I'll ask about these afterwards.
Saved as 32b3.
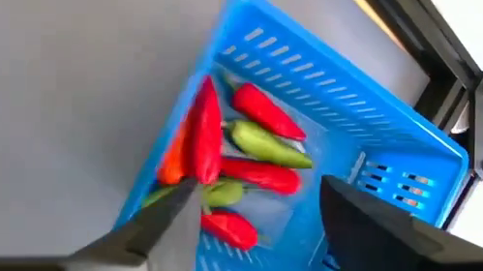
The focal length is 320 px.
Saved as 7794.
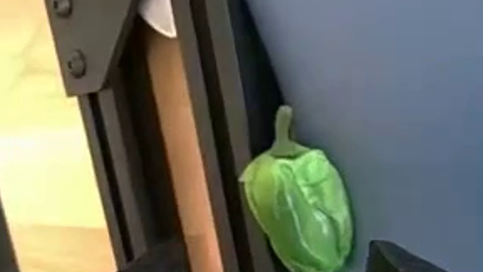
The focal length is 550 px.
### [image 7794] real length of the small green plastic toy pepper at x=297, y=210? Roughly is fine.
37 mm, roughly.

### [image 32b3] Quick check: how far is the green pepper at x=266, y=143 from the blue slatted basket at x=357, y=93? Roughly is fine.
Approximately 53 mm.

